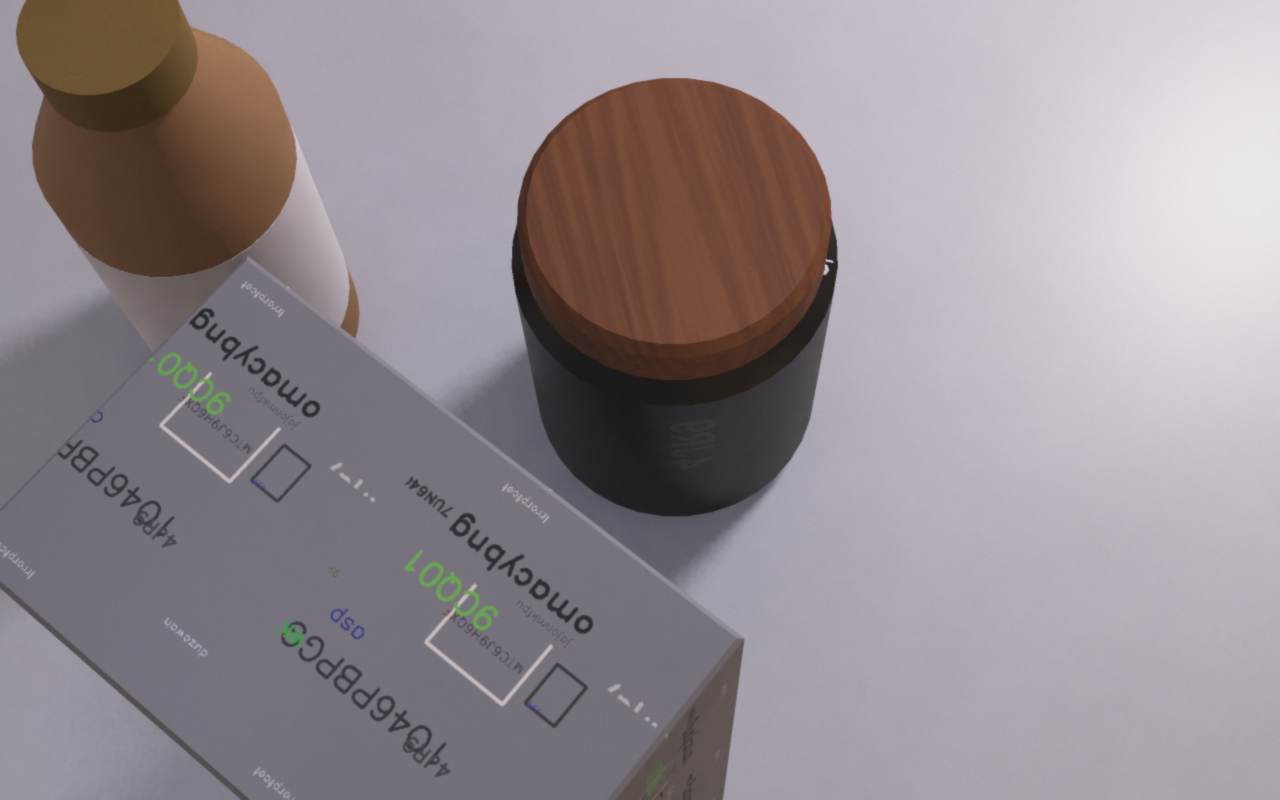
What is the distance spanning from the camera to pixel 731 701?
278mm

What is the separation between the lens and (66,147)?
34.0 centimetres

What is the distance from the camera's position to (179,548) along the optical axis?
9.90 inches

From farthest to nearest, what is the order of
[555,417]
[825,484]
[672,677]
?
1. [825,484]
2. [555,417]
3. [672,677]

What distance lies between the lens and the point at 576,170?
0.349m

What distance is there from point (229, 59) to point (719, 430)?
124 millimetres

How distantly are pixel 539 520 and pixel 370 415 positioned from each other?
0.098 feet

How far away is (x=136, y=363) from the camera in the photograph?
44.1 cm

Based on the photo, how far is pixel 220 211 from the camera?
13.81 inches

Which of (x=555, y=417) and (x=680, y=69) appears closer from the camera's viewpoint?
(x=555, y=417)

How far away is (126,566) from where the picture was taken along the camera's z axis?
25.1cm

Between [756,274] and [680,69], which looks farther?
[680,69]

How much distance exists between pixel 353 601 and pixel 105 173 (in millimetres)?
132

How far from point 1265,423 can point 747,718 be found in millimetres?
146

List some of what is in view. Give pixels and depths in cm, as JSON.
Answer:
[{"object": "bottle", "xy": [172, 161], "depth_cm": 34.0}]

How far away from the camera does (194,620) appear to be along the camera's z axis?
0.247m

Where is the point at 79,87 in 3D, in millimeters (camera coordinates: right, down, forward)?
(-101, -56, 319)

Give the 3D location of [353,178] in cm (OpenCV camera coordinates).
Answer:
(-7.4, -5.8, 46.0)
